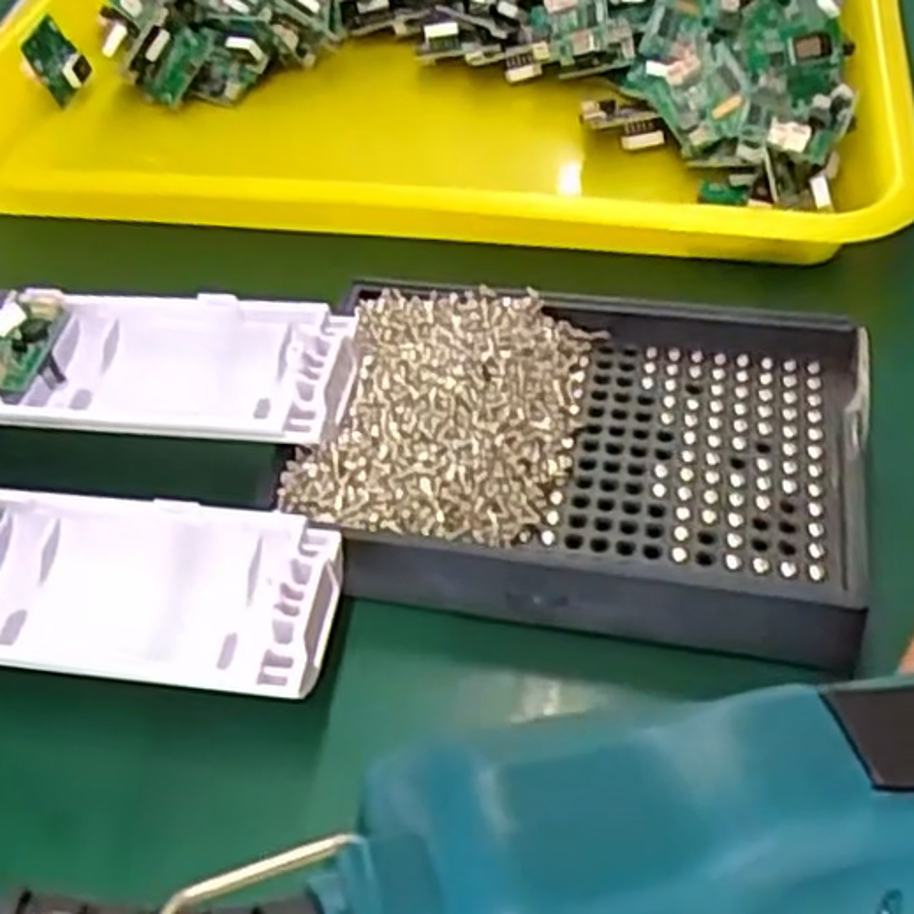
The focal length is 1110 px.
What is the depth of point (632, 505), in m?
0.26
